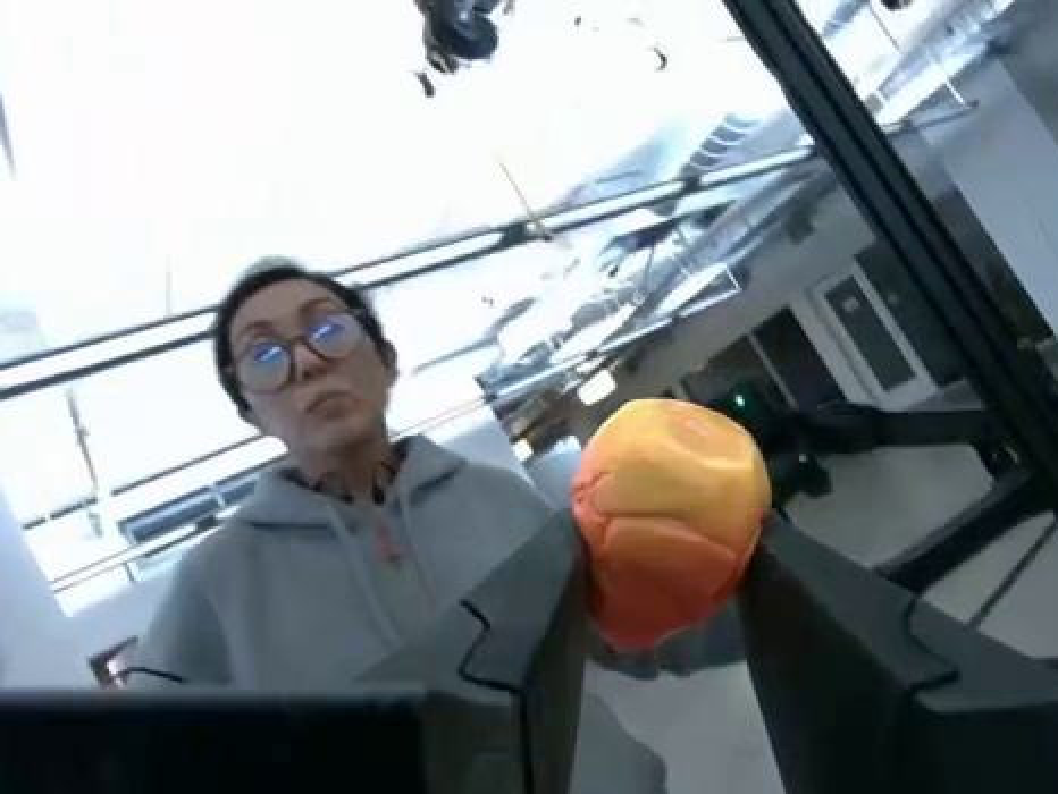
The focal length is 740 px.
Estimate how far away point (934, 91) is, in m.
4.023
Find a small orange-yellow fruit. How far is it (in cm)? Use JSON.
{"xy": [668, 484], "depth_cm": 8.9}
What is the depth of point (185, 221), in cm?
276.5
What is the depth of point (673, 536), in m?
0.088
